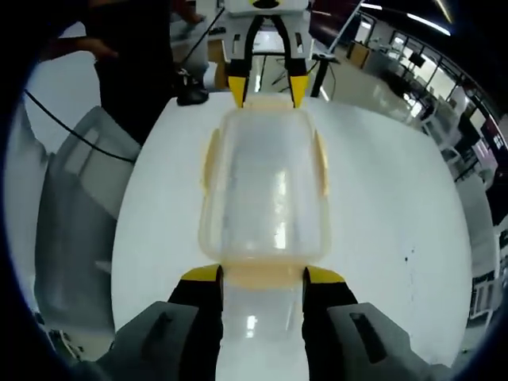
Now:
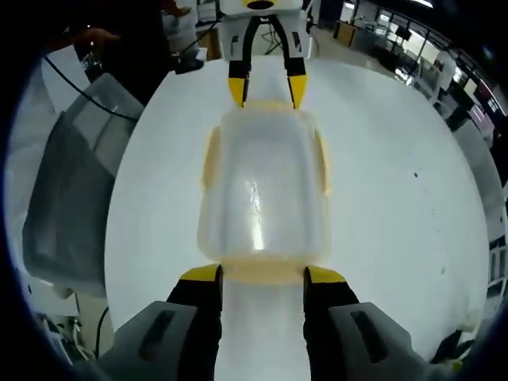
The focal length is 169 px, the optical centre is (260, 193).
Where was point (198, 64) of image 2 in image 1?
[202, 97]
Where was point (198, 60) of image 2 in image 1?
[203, 90]
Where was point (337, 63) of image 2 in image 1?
[353, 108]
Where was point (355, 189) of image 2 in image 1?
hidden
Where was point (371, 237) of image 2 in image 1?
hidden
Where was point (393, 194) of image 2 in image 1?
[377, 285]
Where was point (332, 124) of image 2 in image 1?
[337, 211]
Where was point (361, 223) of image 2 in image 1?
hidden
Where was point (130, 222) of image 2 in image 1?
[136, 291]
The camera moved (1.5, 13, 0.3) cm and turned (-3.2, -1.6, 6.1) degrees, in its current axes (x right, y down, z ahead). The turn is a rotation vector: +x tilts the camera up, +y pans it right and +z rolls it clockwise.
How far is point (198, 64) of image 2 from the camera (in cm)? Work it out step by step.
Match in image 1: (202, 97)
Lens distortion: too large to triangulate
Estimated depth ≈ 38.2 cm
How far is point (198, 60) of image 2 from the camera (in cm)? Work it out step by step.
Match in image 1: (203, 90)
Lens distortion: too large to triangulate
Estimated depth ≈ 38.5 cm
